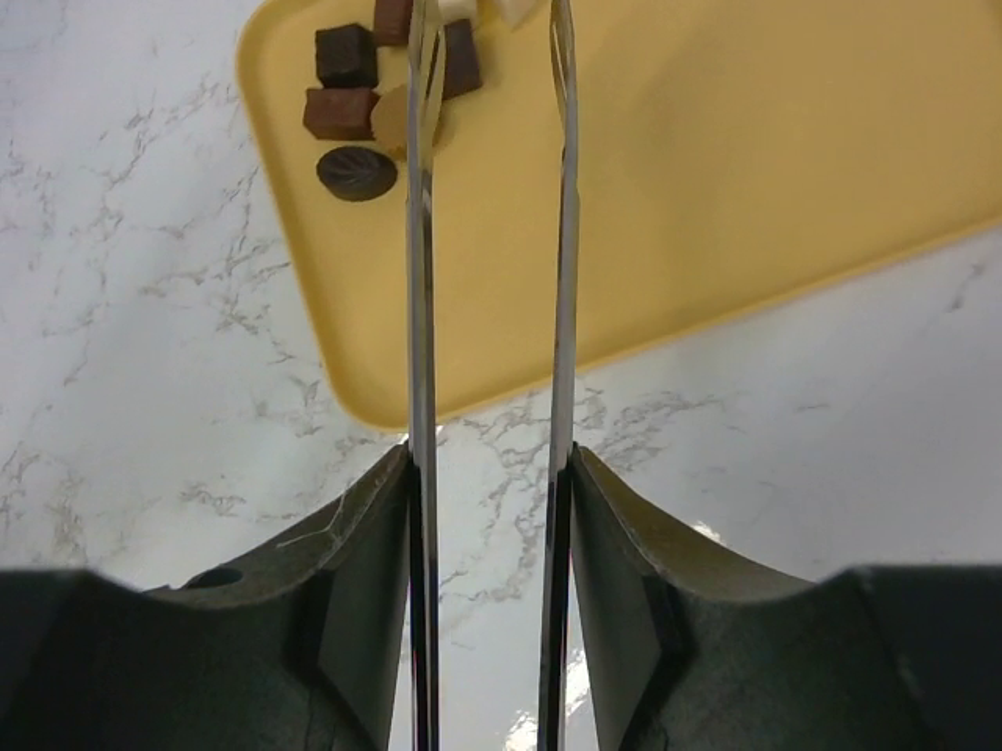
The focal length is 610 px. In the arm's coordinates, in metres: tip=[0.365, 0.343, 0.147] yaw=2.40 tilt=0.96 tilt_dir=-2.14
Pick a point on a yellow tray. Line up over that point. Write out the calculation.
Yellow tray: pixel (780, 147)
Where the gripper would land: (559, 444)
Error right in the image ≈ 0.093 m
Error up in the image ≈ 0.120 m
Image right, in the arm's axes = (cos(yaw), sin(yaw)) = (cos(2.40), sin(2.40)) = (-0.737, 0.675)
Image up, in the arm's axes = (-sin(yaw), cos(yaw)) = (-0.675, -0.737)
Move = error right * image right + error up * image up = 0.093 * (-0.737, 0.675) + 0.120 * (-0.675, -0.737) = (-0.150, -0.026) m
New position = tip + move = (0.365, 0.343) + (-0.150, -0.026) = (0.215, 0.317) m
Length of the move = sqrt((-0.150)^2 + (-0.026)^2) = 0.152 m
Lined up before the move (within 0.02 m)? 0.152 >= 0.02, so no
